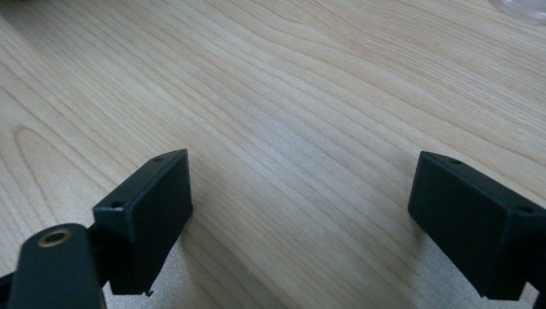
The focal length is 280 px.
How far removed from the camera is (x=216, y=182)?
4.22 inches

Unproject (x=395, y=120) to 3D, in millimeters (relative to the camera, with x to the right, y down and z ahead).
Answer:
(54, -15, 120)

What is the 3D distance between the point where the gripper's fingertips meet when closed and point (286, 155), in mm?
9

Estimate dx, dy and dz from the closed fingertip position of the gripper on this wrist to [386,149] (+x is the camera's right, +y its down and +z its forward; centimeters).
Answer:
(3.8, -1.0, 0.1)

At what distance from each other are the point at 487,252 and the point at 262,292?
6.3 centimetres

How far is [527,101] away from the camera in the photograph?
0.125m

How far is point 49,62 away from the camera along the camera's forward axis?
0.448 ft

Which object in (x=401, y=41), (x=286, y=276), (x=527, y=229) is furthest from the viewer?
(x=401, y=41)

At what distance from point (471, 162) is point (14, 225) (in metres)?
0.174

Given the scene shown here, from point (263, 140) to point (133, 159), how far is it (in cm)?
5.3

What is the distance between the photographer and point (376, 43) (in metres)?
0.142

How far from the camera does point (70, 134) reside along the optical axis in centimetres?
11.7

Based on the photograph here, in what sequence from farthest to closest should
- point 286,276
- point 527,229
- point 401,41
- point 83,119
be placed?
point 401,41 → point 83,119 → point 286,276 → point 527,229

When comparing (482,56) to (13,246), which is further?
(482,56)

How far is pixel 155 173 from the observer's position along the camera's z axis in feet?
0.238

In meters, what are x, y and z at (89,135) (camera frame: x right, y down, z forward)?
(-0.077, -0.008, 0.117)

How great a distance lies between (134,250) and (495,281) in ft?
0.265

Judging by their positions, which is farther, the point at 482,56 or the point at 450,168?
the point at 482,56

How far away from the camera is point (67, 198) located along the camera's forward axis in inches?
4.10

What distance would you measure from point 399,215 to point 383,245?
13 millimetres

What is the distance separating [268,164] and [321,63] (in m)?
0.060

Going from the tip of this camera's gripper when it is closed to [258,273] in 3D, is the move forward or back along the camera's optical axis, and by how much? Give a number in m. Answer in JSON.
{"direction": "back", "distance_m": 0.020}

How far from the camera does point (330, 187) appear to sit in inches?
4.18

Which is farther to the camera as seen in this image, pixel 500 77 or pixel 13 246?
pixel 500 77

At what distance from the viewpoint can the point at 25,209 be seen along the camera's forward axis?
0.335ft

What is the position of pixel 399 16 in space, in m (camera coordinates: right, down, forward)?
(0.070, -0.076, 0.152)

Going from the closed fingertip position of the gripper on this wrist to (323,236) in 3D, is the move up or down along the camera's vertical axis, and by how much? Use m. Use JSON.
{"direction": "down", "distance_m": 0.020}
